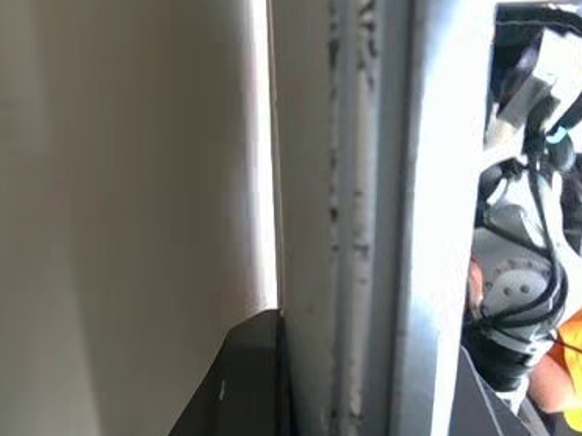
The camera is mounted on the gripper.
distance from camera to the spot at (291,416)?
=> 0.07 m.
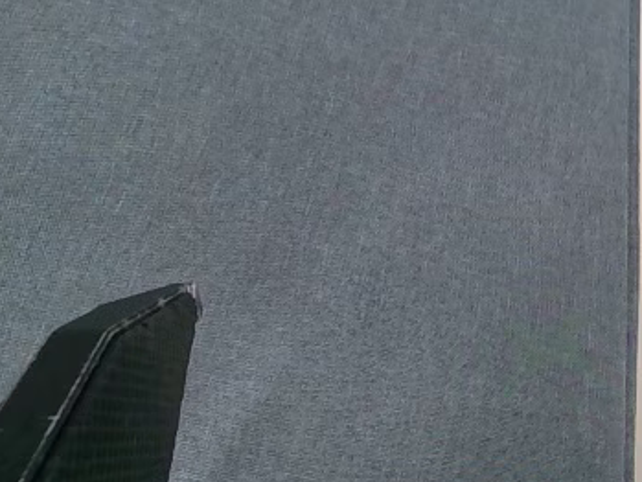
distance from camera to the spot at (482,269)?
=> 0.20 m.
